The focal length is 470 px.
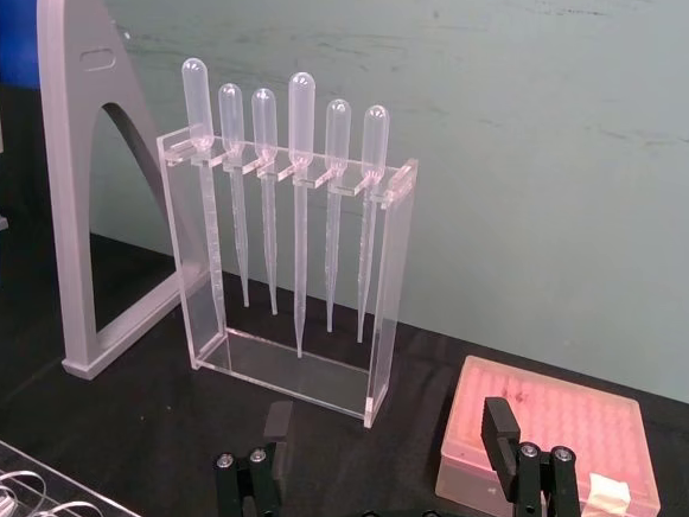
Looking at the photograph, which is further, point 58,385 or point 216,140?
point 58,385

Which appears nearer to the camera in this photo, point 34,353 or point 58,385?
point 58,385

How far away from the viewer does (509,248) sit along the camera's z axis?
0.686m

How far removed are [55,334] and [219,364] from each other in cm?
16.3

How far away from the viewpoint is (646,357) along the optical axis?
69.0 centimetres

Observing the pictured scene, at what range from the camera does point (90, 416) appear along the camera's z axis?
339 mm

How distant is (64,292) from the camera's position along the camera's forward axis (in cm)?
35.0

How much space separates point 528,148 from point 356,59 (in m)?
0.259

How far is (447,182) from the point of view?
66.9cm

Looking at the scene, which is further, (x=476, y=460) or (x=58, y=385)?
(x=58, y=385)

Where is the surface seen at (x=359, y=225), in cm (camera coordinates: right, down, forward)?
(2.6, -5.4, 77.1)

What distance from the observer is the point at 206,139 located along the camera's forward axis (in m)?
0.297

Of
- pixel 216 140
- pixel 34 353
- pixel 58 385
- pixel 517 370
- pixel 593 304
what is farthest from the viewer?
pixel 593 304

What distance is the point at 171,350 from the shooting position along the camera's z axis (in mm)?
401

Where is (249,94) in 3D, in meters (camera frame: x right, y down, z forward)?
(-0.147, -0.255, 0.729)

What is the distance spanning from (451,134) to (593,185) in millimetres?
196

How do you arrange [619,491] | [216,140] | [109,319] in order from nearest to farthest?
[619,491]
[216,140]
[109,319]

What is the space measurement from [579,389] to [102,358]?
35.7cm

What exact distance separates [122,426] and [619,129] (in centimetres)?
60.5

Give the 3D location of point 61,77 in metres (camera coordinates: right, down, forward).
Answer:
(-0.176, -0.112, 0.291)

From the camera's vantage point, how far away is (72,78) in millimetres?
296

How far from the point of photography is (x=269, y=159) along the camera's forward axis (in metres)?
0.283

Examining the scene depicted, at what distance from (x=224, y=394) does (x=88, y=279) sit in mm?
133
